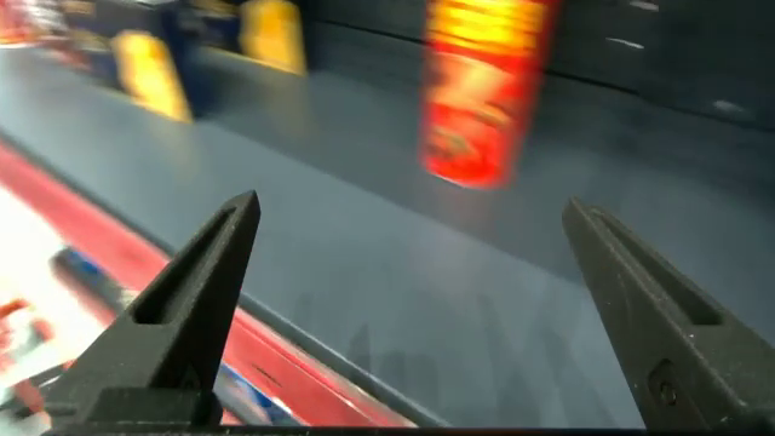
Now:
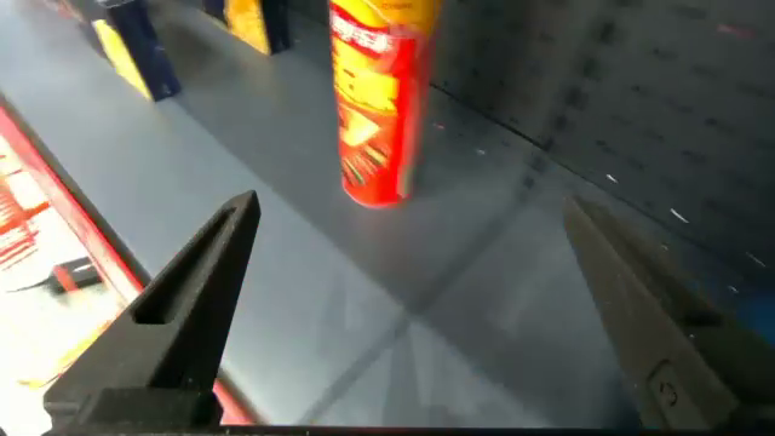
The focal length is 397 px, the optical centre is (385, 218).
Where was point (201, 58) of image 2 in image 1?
[227, 88]
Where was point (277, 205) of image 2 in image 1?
[359, 196]
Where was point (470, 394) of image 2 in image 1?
hidden
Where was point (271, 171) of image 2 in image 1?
[339, 168]
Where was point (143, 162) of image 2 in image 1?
[190, 178]
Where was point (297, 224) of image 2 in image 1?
[389, 211]
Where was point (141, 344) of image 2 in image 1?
on the gripper
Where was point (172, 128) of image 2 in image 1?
[214, 144]
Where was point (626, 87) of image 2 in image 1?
out of view
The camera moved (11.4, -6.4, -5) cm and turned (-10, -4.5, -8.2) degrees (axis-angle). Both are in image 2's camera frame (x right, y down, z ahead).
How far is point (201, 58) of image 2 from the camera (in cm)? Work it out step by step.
In image 1: (227, 88)
Lens distortion: small
Without the rotation = (227, 88) rotated by (10, 4.5, 8.2) degrees = (277, -10)
Disparity in x = 277 - 201 = 76 px
Pixels from centre = 277 - 385 = -108 px
Depth = (focal length · move right - pixels from centre · move ahead) / disparity = (397 · 11.4 - (-108) · (-5)) / 76 = (4525.8 - 540) / 76 = 3985.8 / 76 = 52.4 cm
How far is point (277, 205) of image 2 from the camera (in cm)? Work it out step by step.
In image 1: (359, 196)
Lens distortion: small
Without the rotation = (359, 196) rotated by (10, 4.5, 8.2) degrees = (398, 124)
Disparity in x = 398 - 277 = 121 px
Pixels from centre = 398 - 385 = 13 px
Depth = (focal length · move right - pixels from centre · move ahead) / disparity = (397 · 11.4 - 13 · (-5)) / 121 = (4525.8 - (-65)) / 121 = 4590.8 / 121 = 37.9 cm
